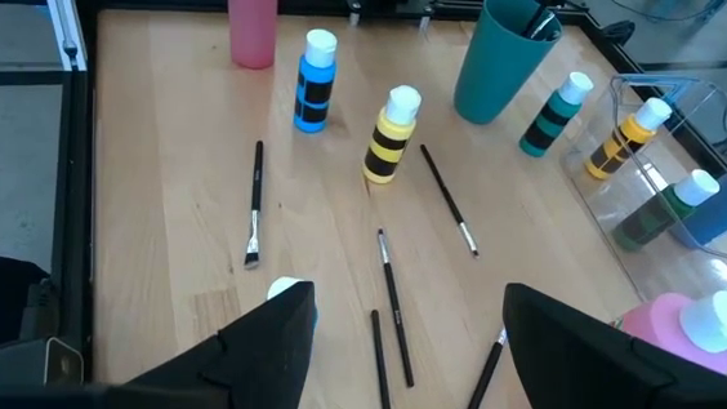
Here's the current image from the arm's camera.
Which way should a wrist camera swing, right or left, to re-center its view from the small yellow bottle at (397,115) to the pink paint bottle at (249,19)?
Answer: Left
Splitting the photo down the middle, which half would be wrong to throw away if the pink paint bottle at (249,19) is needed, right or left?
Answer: Left
